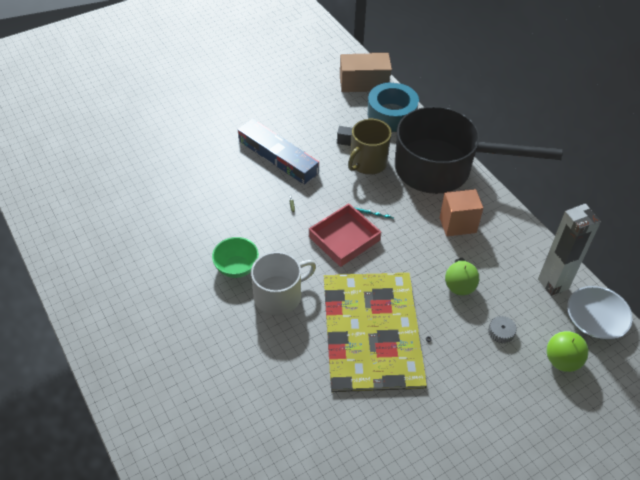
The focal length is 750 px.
The z-distance from the camera to the pot at 444,144 is 5.5 ft.
Measured across, the block at 364,71 comes to 0.4 ft.
The segment joining the mug at 369,154 and the block at 364,71 has a length of 0.9 ft.
Looking through the camera, the block at 364,71 is about 5.7 ft away.
